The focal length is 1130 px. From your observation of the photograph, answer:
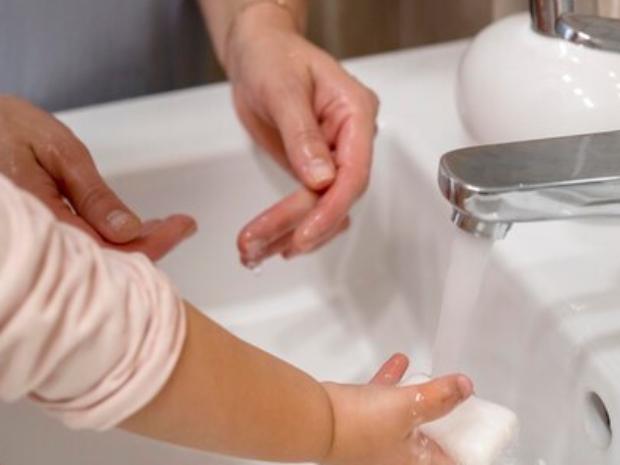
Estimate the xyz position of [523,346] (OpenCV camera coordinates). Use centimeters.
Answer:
(11, 6, 60)

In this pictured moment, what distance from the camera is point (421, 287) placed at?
0.73 metres

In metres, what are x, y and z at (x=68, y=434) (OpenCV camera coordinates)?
(-0.14, 0.12, 0.67)

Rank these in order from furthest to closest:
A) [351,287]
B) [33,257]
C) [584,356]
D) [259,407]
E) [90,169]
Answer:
[351,287] > [90,169] > [584,356] > [259,407] > [33,257]

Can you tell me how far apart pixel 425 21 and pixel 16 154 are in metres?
0.54

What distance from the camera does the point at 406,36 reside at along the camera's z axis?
1.14 meters

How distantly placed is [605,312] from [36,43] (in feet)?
1.53

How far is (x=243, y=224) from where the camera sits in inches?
30.2

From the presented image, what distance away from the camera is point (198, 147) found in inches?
29.2

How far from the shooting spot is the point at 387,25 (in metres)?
1.17

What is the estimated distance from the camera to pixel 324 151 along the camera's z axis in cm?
68

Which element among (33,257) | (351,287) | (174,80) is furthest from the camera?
(174,80)

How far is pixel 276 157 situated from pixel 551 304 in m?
0.24

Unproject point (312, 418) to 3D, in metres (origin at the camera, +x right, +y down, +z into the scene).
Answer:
(0.00, 0.08, 0.47)

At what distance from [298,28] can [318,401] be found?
39 centimetres

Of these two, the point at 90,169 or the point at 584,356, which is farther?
the point at 90,169

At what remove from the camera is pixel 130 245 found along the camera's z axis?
25.7 inches

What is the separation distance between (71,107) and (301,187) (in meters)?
0.23

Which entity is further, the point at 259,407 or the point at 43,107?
the point at 43,107

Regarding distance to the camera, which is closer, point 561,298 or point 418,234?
point 561,298

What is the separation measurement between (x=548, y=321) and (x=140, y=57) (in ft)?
1.43

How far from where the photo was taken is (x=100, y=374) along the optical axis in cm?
40

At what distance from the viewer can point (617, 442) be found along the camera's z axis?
0.52 m
